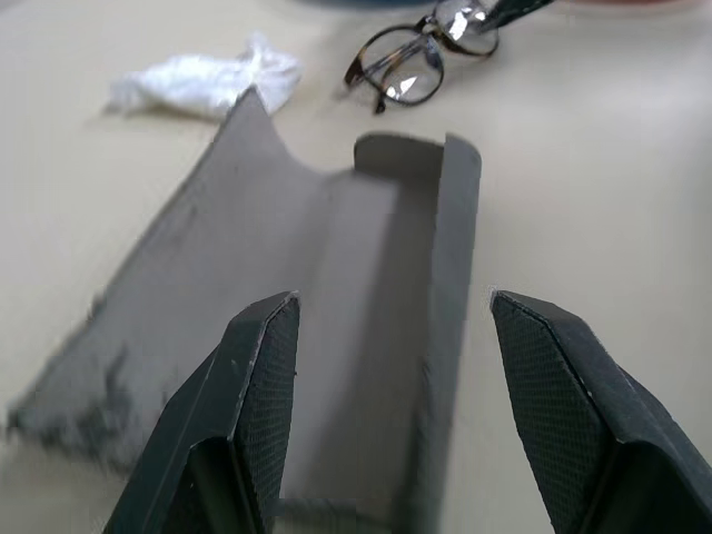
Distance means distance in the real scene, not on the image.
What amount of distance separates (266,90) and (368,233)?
125 millimetres

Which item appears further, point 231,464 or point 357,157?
point 357,157

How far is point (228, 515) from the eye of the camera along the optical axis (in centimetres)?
6.1

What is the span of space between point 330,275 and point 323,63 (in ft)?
0.558

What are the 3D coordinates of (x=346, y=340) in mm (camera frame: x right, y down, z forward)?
(-3, 24, 150)

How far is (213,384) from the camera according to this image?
0.216 feet

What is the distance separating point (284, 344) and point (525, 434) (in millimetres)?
50

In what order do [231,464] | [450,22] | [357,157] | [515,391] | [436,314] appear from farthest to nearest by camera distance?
[450,22] > [357,157] > [436,314] > [515,391] > [231,464]

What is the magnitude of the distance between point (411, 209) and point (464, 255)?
0.156ft

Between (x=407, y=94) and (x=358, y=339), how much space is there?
16.5 cm

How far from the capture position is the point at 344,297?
0.536ft

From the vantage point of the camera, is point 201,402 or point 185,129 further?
point 185,129

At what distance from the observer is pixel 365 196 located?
200mm

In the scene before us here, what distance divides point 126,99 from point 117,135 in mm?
30

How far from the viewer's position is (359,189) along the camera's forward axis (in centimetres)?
20.3

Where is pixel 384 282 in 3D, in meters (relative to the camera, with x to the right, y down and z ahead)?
(0.011, 0.005, 0.168)

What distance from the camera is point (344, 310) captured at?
15.9 centimetres

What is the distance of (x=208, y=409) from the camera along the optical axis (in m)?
0.062

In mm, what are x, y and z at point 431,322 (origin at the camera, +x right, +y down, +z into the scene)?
(22, 16, 131)

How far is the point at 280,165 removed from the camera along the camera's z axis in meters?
0.212

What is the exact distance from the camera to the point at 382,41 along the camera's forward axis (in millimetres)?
285

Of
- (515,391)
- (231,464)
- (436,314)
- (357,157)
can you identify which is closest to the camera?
(231,464)

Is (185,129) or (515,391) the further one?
(185,129)
